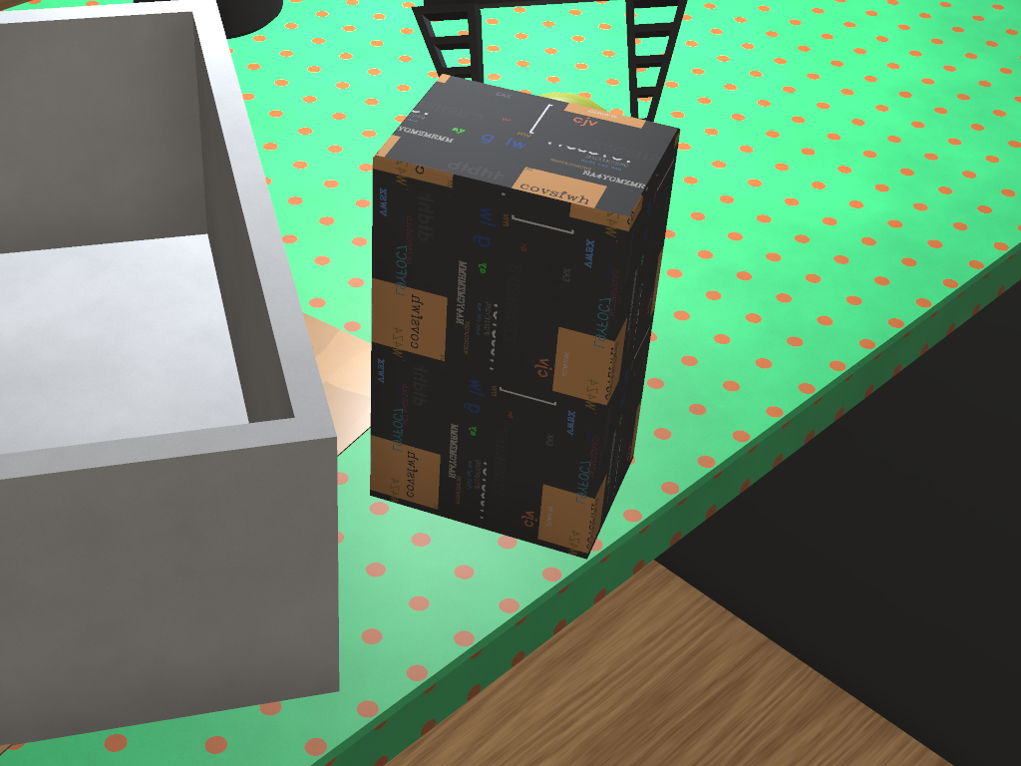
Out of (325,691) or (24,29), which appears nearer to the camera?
(325,691)

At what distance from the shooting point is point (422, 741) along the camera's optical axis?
170.6cm

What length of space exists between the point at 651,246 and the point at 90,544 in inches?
8.78

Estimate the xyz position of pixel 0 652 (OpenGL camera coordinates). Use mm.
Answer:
(-164, -87, -527)

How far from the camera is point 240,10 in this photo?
938mm

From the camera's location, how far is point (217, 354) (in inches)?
28.36

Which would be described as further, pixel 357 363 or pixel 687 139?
pixel 687 139

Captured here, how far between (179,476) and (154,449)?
0.038ft

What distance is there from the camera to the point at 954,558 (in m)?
1.595

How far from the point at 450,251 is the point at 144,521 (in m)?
0.143

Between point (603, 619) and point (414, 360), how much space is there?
4.206 feet

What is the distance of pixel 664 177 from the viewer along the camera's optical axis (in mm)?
581

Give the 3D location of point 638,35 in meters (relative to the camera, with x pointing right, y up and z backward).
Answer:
(0.054, 0.148, -0.699)

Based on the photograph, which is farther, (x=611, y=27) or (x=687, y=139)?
(x=611, y=27)

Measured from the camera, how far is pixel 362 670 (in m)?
0.591

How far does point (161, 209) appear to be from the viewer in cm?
77.6

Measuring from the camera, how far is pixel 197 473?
0.501 meters
